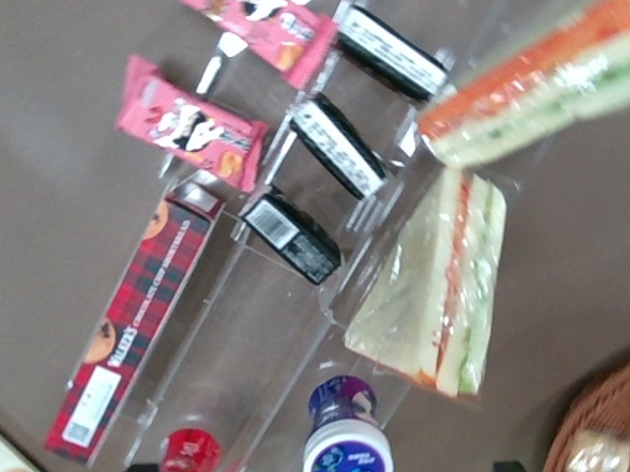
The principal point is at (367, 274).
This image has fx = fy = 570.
(1) Measured from the camera, what are the coordinates of the sandwich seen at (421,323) along x right, y up, z backward? Please use inches.
Solution: (1.2, -1.1, -12.1)
